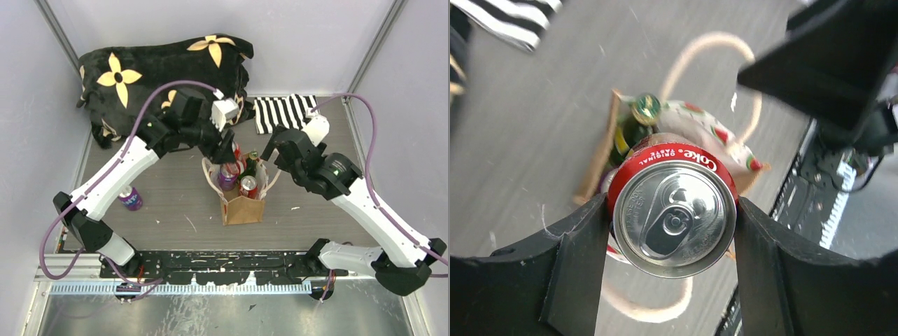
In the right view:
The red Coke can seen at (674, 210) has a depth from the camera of 4.6 inches.
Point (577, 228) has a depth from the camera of 3.7 inches.
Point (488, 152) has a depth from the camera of 16.1 inches.
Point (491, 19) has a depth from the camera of 16.4 inches.
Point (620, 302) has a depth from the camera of 7.7 inches.
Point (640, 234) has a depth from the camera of 4.6 inches.
